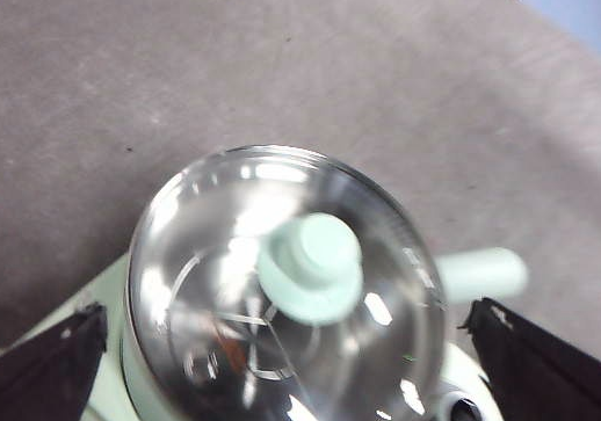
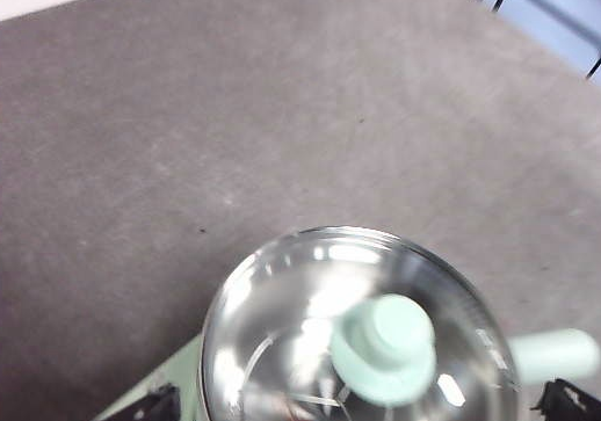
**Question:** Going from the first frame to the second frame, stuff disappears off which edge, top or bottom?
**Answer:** Bottom.

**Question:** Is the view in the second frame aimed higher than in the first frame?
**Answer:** Yes.

